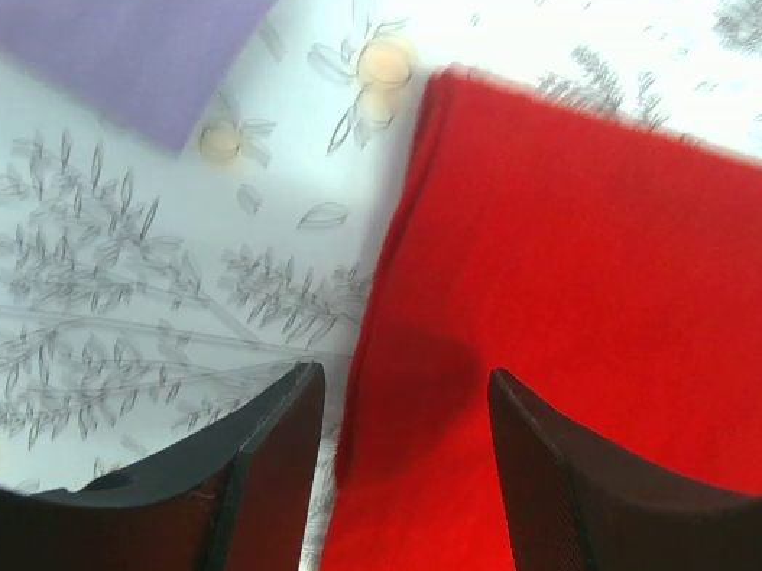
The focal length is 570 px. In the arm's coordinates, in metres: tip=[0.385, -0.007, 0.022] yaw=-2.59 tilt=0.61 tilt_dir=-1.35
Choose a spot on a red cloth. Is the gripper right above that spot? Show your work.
Red cloth: at (683, 294)
Spot straight below the gripper: (396, 369)
Gap right in the picture: about 0.085 m
Gap up in the picture: about 0.017 m
Picture right, in the arm's axes = (cos(yaw), sin(yaw)) = (cos(-2.59), sin(-2.59)) = (-0.852, -0.524)
Picture up, in the arm's axes = (-sin(yaw), cos(yaw)) = (0.524, -0.852)
Move = gap right * picture right + gap up * picture up = 0.085 * (-0.852, -0.524) + 0.017 * (0.524, -0.852) = (-0.064, -0.059) m
Goal = tip + move = (0.385, -0.007) + (-0.064, -0.059) = (0.321, -0.066) m
Distance to move = sqrt((-0.064)^2 + (-0.059)^2) = 0.087 m
Lined up (within 0.02 m)? 0.087 >= 0.02, so no
